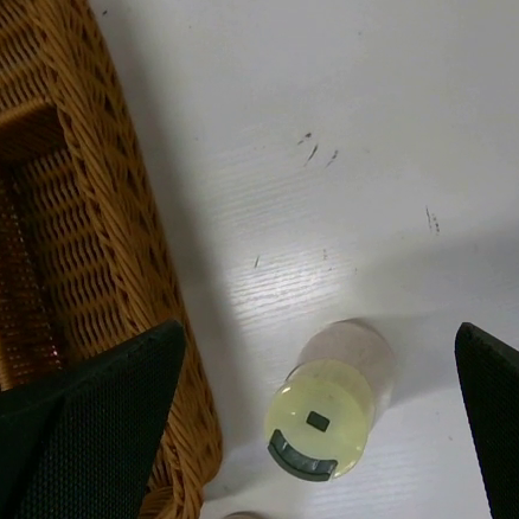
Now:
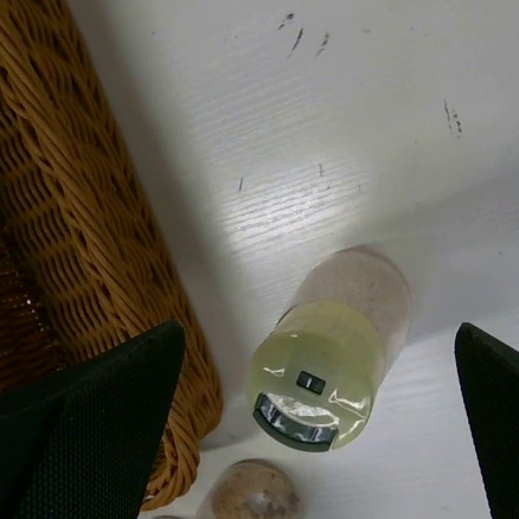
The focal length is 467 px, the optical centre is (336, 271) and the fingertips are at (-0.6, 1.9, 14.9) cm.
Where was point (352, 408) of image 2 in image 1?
[350, 443]
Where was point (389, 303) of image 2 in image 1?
[377, 367]
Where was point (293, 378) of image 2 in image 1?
[304, 416]
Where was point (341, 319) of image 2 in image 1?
[343, 372]
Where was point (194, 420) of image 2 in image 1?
[201, 464]
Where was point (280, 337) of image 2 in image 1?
[293, 383]
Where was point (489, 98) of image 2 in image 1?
[462, 207]
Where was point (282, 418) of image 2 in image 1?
[292, 452]
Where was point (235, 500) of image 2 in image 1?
out of view
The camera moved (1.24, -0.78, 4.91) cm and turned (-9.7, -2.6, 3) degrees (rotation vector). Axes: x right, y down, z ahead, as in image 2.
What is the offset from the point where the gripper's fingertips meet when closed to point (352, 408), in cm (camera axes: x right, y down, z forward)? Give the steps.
Same point in image 1: (350, 443)
Lens distortion: small
Without the rotation = (350, 443) rotated by (9.7, 2.6, -3) degrees = (377, 357)
Disparity in y = 357 - 408 = -51 px
Pixels from centre = 357 - 271 = 86 px
Depth = (focal length × move down - pixels from centre × move ahead) / disparity = (467 × (-0.78) - 86 × 4.91) / (-51) = (-364.26 - 422.26) / (-51) = -786.52 / (-51) = 15.4 cm
Right of the camera = (x - centre x) × depth / focal length = (352 - 336) × 15.4 / 467 = 0.5 cm
Down from the camera = (y - centre y) × depth / focal length = (408 - 271) × 15.4 / 467 = 4.5 cm
Offset = (right, down, depth) - fingertips = (0.5, 4.5, 15.4) - (-0.6, 1.9, 14.9) = (1.1, 2.6, 0.5) cm
Would closing now pinch that exact spot? no
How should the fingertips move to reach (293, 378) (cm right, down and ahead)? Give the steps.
Same point in image 1: (304, 416)
Lens distortion: small
Without the rotation = (304, 416) rotated by (9.7, 2.6, -3) degrees = (331, 334)
Disparity in y = 334 - 378 = -44 px
Pixels from centre = 334 - 271 = 63 px
Depth = (focal length × move down - pixels from centre × move ahead) / disparity = (467 × (-0.78) - 63 × 4.91) / (-44) = (-364.26 - 309.33) / (-44) = -673.59 / (-44) = 15.3 cm
Right of the camera = (x - centre x) × depth / focal length = (293 - 336) × 15.3 / 467 = -1.4 cm
Down from the camera = (y - centre y) × depth / focal length = (378 - 271) × 15.3 / 467 = 3.5 cm
Offset = (right, down, depth) - fingertips = (-1.4, 3.5, 15.3) - (-0.6, 1.9, 14.9) = (-0.8, 1.6, 0.4) cm
Would closing now pinch that exact spot? maybe
